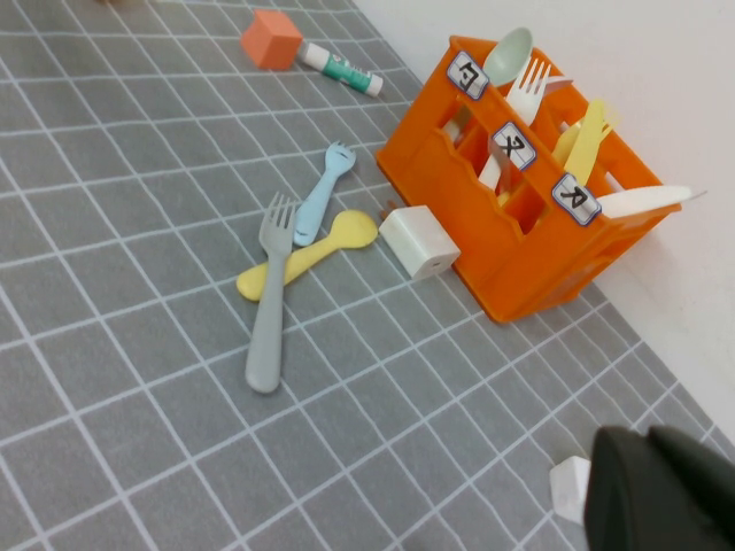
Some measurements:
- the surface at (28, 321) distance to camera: 36.2 cm
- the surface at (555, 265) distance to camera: 52.3 cm
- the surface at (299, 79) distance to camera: 63.4 cm
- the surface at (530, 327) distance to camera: 59.3 cm
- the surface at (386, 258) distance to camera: 54.7 cm
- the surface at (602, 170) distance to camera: 61.3 cm
